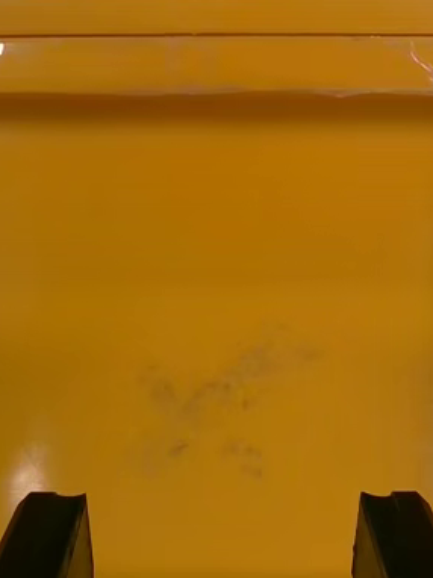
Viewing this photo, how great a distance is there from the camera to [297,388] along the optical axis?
0.270m

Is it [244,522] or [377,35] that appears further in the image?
[244,522]

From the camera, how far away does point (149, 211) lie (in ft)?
0.801

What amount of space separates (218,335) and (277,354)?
0.089ft

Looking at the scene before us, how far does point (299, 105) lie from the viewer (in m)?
0.228

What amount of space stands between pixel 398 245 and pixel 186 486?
0.481 feet

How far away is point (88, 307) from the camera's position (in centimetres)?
25.9

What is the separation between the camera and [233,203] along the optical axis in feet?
0.795

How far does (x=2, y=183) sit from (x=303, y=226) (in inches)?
4.90

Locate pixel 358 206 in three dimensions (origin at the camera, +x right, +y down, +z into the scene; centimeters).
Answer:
(5.8, -3.4, 24.2)

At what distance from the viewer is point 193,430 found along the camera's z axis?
0.278 metres

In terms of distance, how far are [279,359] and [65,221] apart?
0.108 m

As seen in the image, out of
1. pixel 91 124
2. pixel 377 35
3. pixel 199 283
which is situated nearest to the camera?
pixel 377 35

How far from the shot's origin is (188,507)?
29.2cm

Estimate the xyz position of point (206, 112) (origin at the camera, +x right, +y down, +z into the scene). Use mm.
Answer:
(-4, -69, 230)

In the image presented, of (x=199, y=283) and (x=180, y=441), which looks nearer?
(x=199, y=283)

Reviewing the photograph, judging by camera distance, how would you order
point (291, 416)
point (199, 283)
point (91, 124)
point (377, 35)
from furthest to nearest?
point (291, 416) > point (199, 283) > point (91, 124) > point (377, 35)

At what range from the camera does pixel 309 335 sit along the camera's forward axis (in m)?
0.261

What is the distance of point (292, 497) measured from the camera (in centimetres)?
28.9

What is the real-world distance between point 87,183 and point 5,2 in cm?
9.0

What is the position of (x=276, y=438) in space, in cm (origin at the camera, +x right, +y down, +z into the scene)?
(2.7, 6.7, 27.9)

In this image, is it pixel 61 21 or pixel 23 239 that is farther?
pixel 23 239
